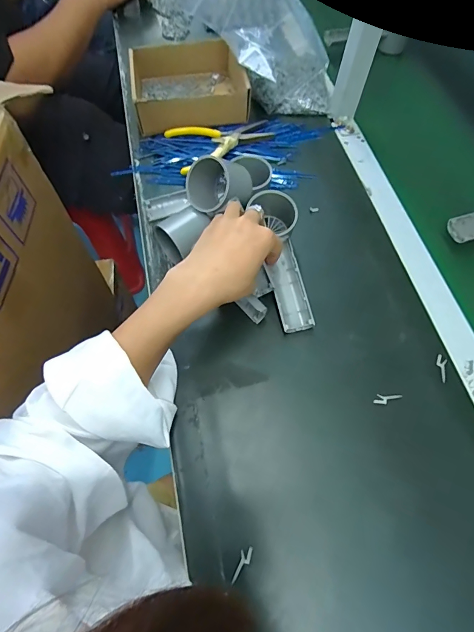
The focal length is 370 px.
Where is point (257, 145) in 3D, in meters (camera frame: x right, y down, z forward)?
(0.029, -0.244, 0.525)

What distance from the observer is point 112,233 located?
0.996 m

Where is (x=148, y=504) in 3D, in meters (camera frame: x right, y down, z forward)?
(-0.096, 0.204, 0.397)

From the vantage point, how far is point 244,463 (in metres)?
0.342

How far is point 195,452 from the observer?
0.344 meters

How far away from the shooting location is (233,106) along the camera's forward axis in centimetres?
53.0

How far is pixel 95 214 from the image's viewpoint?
3.098 feet

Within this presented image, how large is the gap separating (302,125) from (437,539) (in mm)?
539

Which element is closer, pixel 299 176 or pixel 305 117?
pixel 299 176

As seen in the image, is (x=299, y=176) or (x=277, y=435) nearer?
(x=277, y=435)

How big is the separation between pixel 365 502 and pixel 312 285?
226 mm

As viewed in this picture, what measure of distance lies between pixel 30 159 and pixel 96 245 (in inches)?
22.73

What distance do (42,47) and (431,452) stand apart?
2.665ft

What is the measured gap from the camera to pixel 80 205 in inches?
35.68

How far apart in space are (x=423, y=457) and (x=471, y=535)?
2.70 inches

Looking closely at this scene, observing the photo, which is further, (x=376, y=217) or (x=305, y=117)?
(x=305, y=117)

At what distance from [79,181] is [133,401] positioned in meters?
0.758

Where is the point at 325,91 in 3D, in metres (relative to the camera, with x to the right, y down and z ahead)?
(0.136, -0.344, 0.561)

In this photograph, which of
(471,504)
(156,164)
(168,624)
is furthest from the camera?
(156,164)

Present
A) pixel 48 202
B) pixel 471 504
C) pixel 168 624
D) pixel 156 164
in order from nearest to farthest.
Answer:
pixel 168 624 < pixel 471 504 < pixel 48 202 < pixel 156 164

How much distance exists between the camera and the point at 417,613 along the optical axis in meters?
0.296

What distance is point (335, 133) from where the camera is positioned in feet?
1.789

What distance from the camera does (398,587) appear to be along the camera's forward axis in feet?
1.000
